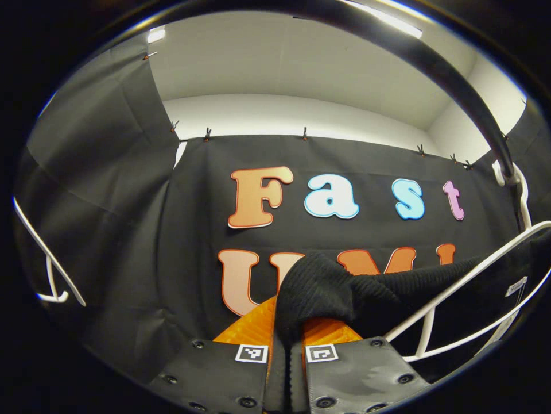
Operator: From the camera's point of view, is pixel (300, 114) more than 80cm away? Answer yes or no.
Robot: yes
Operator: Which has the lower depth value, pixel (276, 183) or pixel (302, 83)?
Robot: pixel (276, 183)
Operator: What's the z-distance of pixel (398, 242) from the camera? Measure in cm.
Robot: 61.0
